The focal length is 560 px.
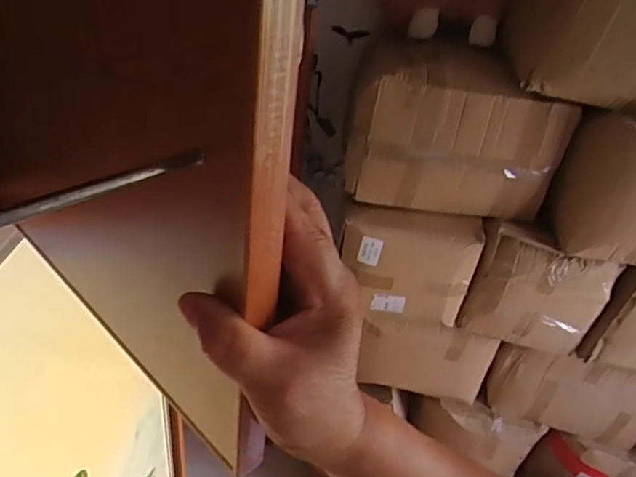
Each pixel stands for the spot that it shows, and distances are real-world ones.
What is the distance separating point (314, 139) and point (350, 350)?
1.776m

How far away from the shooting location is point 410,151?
150.9 centimetres

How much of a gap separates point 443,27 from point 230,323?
155.1 centimetres

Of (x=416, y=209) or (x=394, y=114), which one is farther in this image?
(x=416, y=209)

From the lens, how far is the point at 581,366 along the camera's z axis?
5.764 feet

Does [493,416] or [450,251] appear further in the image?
[493,416]

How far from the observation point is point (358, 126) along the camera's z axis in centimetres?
150.0

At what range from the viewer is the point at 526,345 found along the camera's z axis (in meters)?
1.726

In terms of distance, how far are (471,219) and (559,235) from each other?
0.834 ft

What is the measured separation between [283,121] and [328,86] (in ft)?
5.889

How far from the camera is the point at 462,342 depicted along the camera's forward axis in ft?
5.831

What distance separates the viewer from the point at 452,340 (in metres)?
1.780

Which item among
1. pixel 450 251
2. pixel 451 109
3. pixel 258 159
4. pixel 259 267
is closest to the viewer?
pixel 258 159

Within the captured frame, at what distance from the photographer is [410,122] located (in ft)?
4.781

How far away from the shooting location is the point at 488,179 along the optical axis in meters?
1.511

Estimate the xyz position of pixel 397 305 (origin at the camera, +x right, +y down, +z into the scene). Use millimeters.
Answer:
(244, 203, 1702)

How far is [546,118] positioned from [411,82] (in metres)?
0.348

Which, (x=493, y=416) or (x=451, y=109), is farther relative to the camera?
(x=493, y=416)

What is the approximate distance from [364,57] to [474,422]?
4.343 ft

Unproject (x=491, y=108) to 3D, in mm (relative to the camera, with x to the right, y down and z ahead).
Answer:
(438, -327, 1404)

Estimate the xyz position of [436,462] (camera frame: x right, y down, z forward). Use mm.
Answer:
(70, 132, 327)

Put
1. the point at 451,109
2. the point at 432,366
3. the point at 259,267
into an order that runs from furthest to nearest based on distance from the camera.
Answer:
the point at 432,366, the point at 451,109, the point at 259,267

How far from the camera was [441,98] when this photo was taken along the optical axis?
1.406m
